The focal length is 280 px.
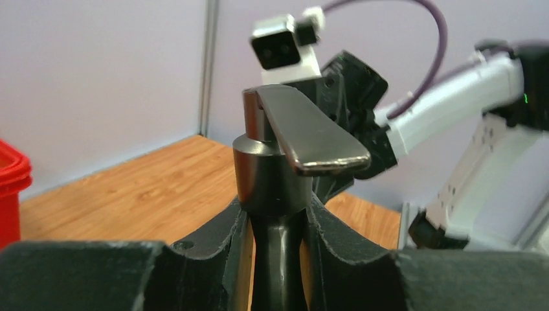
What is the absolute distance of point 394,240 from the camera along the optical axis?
65.7cm

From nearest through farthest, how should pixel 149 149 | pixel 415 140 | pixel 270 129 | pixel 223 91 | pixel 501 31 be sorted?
pixel 270 129 → pixel 415 140 → pixel 501 31 → pixel 149 149 → pixel 223 91

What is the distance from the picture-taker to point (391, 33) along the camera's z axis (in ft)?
2.271

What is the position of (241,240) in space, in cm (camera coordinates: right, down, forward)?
(-1.2, 2.5, 8.5)

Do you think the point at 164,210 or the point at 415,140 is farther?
the point at 164,210

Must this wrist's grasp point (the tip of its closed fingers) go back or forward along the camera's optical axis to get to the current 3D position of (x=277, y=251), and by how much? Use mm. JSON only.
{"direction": "back", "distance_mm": 49}

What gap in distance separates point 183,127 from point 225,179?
11.99 inches

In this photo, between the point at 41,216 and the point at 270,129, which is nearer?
the point at 270,129

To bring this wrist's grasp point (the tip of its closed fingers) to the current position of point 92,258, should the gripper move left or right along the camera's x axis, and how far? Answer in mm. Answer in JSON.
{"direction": "left", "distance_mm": 21}

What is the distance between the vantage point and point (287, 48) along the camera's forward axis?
0.258 metres

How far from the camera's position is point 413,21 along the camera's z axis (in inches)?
26.19

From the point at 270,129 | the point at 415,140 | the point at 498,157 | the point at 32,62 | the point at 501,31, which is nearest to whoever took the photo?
the point at 270,129

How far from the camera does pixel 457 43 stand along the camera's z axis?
0.641 m

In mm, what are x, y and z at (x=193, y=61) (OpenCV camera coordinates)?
(-274, -310, 891)

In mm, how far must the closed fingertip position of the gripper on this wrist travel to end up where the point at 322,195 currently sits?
78

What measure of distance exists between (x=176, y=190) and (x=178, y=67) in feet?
1.289

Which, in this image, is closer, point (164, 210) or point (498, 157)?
point (498, 157)

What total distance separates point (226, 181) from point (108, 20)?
1.503ft

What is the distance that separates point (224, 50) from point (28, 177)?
2.436ft

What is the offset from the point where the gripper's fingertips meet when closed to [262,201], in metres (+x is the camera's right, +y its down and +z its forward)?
(-0.005, -0.002, -0.049)

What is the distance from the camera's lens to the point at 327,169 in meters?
0.064

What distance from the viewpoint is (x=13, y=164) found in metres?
0.259

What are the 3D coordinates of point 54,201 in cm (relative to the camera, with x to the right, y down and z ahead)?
(-46.0, 8.9, 56.3)

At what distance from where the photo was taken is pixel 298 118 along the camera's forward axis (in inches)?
3.25

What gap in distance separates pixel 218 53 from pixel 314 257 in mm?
944

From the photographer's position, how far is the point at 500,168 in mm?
411
